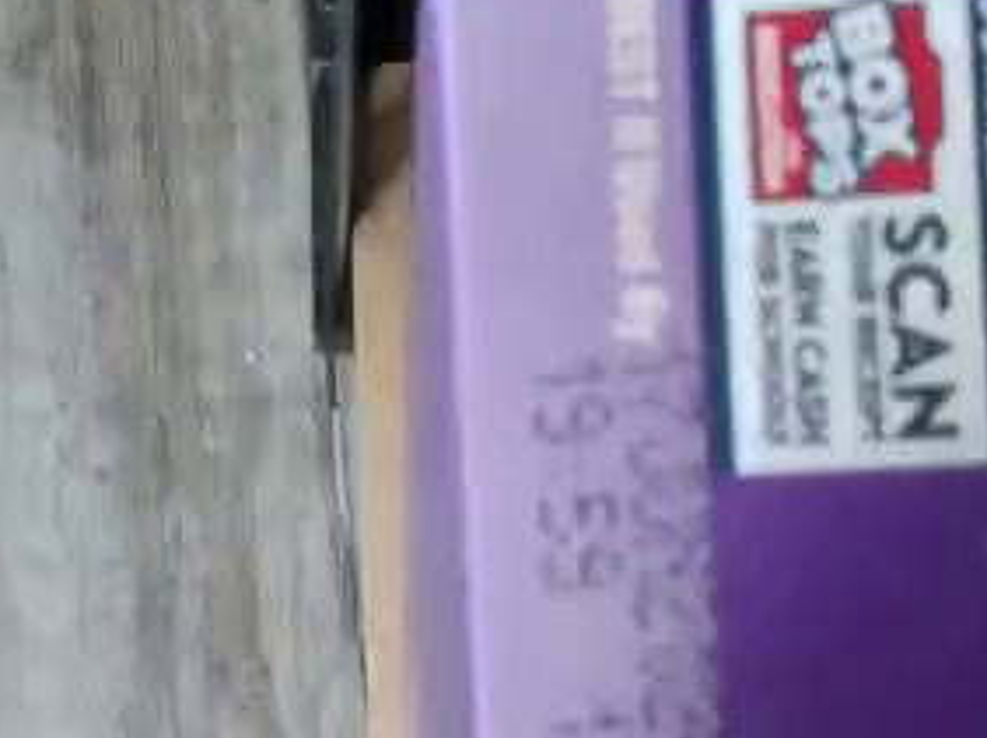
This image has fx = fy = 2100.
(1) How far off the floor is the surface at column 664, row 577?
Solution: Around 27.7 centimetres
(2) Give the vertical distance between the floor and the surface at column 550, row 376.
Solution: Around 27.7 centimetres
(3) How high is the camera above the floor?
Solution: Around 38.2 centimetres
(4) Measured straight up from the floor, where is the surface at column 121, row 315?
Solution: Around 0.0 centimetres
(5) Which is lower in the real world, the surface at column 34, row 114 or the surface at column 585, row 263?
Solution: The surface at column 34, row 114
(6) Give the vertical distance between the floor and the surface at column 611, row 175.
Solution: Around 27.8 centimetres
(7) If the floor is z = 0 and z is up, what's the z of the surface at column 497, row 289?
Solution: Around 27.7 centimetres
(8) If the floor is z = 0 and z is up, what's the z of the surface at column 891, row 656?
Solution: Around 27.8 centimetres
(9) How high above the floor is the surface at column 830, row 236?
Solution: Around 27.8 centimetres
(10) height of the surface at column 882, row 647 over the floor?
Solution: Around 27.8 centimetres
